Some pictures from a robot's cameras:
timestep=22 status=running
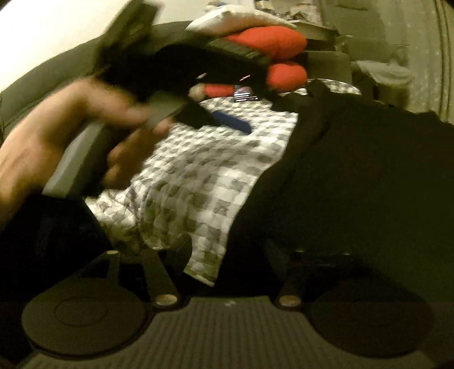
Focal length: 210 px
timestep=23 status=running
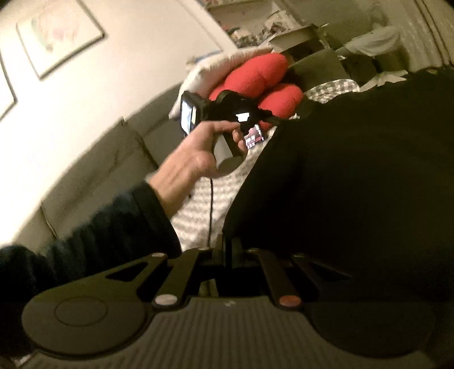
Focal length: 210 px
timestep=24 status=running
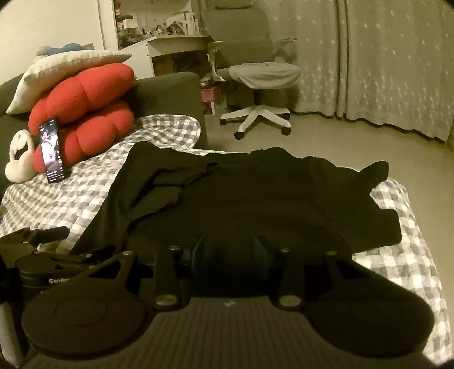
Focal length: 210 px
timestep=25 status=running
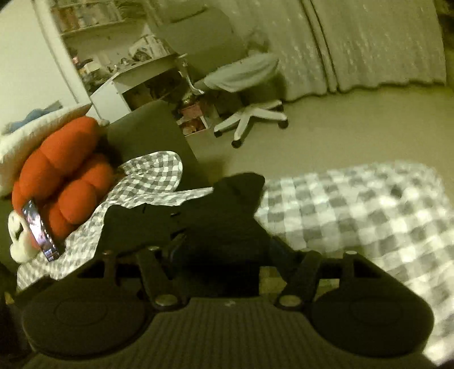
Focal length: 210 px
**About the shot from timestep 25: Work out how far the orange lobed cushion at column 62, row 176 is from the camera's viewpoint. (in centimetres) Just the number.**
40.5

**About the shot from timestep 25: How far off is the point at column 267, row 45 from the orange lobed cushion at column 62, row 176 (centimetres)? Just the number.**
147.9

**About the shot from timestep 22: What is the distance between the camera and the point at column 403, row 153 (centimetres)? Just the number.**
20.3

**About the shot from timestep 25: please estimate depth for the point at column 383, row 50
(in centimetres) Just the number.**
92.2

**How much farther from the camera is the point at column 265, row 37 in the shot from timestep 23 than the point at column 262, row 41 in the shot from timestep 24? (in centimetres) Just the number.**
18.8

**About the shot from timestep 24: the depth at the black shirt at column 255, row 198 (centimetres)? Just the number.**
25.6

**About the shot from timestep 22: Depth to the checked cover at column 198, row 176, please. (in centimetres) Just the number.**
25.2

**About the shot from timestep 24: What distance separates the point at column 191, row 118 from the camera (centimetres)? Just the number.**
57.3

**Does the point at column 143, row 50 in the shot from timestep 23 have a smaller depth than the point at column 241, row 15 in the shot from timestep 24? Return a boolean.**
true

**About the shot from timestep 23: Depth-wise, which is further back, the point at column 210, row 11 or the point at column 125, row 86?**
point at column 210, row 11

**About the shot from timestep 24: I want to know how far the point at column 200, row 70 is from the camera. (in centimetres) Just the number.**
164.6

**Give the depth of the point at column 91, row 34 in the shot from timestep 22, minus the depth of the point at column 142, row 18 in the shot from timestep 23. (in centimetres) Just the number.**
-36.5

